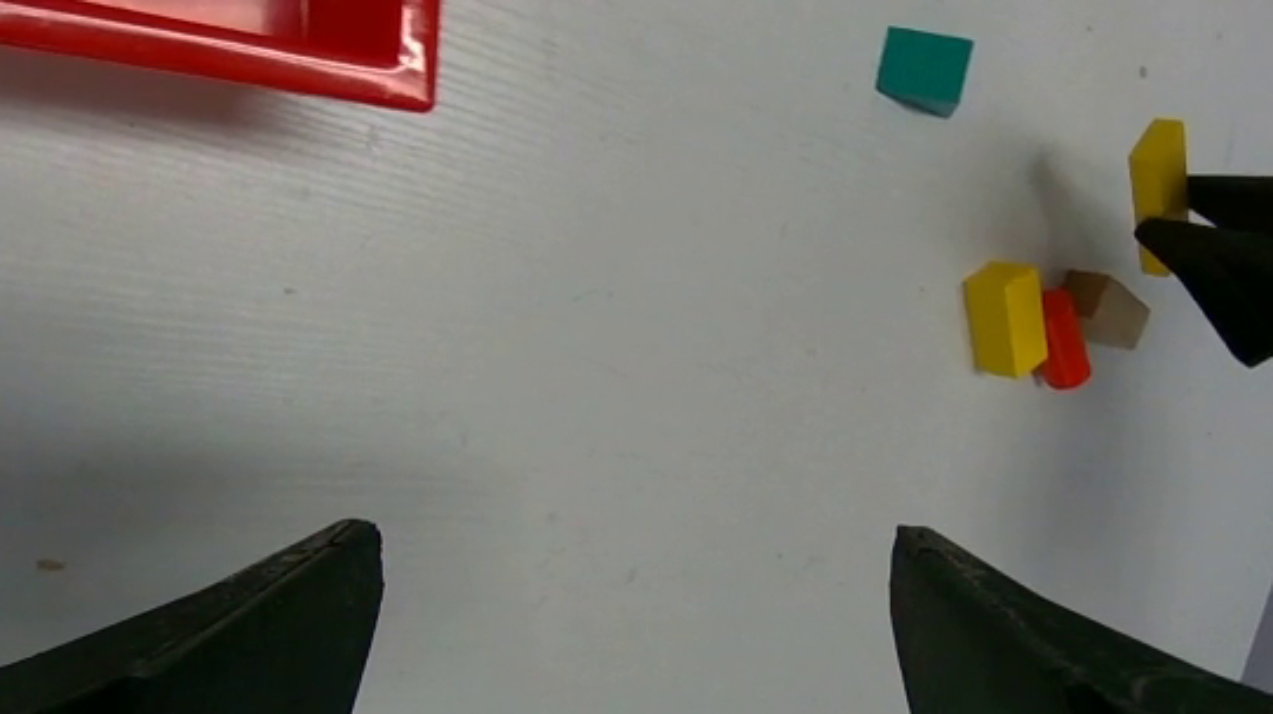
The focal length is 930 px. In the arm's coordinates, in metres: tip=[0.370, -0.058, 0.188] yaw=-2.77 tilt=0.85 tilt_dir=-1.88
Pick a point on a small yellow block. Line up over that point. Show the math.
Small yellow block: pixel (1001, 292)
Where the gripper would land: (326, 378)
Offset right in the image ≈ 0.299 m
Offset up in the image ≈ 0.011 m
Image right, in the arm's axes = (cos(yaw), sin(yaw)) = (cos(-2.77), sin(-2.77)) = (-0.932, -0.363)
Image up, in the arm's axes = (-sin(yaw), cos(yaw)) = (0.363, -0.932)
Move = offset right × image right + offset up × image up = 0.299 × (-0.932, -0.363) + 0.011 × (0.363, -0.932) = (-0.275, -0.119) m
Target = tip + move = (0.370, -0.058) + (-0.275, -0.119) = (0.095, -0.177) m
Length of the move = √((-0.275)² + (-0.119)²) = 0.300 m
Lined up already (within 0.02 m)? 0.300 ≥ 0.02, so no
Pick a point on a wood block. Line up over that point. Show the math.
Wood block: pixel (1112, 313)
Where the gripper would land: (326, 378)
Offset right in the image ≈ 0.389 m
Offset up in the image ≈ -0.005 m (measured in the arm's xy plane; from this camera angle, the point appears above the landing spot)
Image right, in the arm's axes = (cos(yaw), sin(yaw)) = (cos(-2.77), sin(-2.77)) = (-0.932, -0.363)
Image up, in the arm's axes = (-sin(yaw), cos(yaw)) = (0.363, -0.932)
Move = offset right × image right + offset up × image up = 0.389 × (-0.932, -0.363) + (-0.005) × (0.363, -0.932) = (-0.364, -0.137) m
Target = tip + move = (0.370, -0.058) + (-0.364, -0.137) = (0.006, -0.195) m
Length of the move = √((-0.364)² + (-0.137)²) = 0.389 m
Lined up already (within 0.02 m)? 0.389 ≥ 0.02, so no
